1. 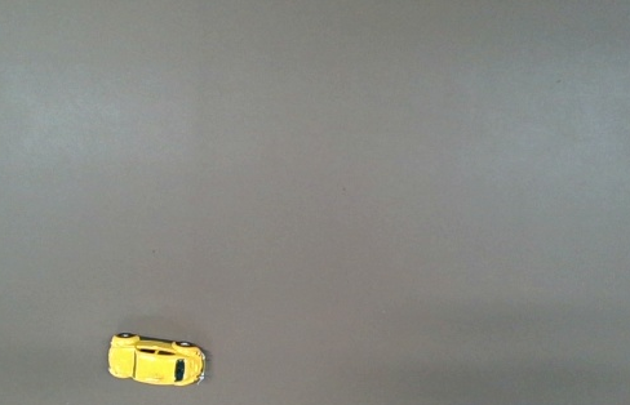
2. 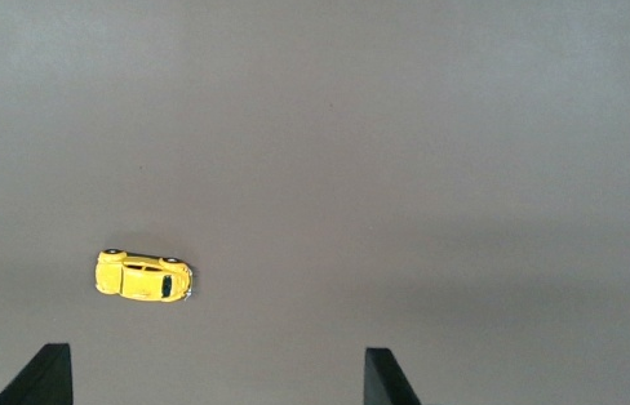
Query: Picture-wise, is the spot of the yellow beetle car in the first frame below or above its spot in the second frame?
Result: Below
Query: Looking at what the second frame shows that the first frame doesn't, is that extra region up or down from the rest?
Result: Down
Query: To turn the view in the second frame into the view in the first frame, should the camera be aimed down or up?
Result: Up
